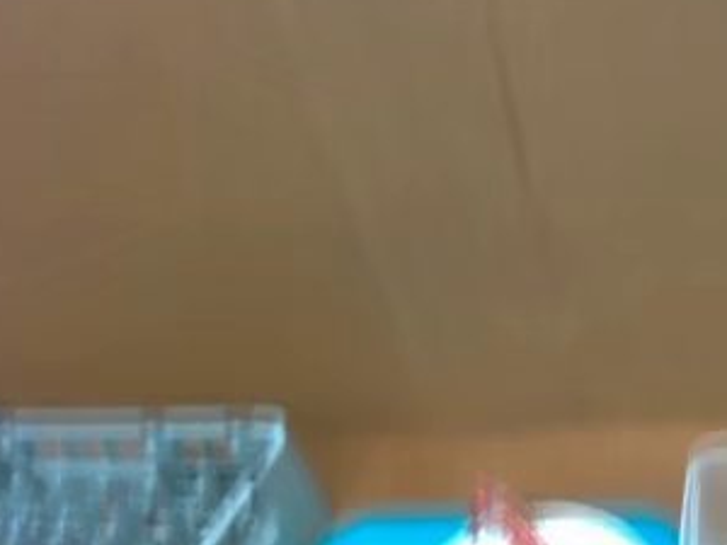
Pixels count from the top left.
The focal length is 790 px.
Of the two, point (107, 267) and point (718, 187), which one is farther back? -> point (107, 267)
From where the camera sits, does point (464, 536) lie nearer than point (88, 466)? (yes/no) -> yes
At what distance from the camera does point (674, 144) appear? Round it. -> about 21 in
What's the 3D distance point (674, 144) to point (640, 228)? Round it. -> about 3 in
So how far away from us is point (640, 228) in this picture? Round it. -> about 23 in
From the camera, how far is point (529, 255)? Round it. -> about 24 in
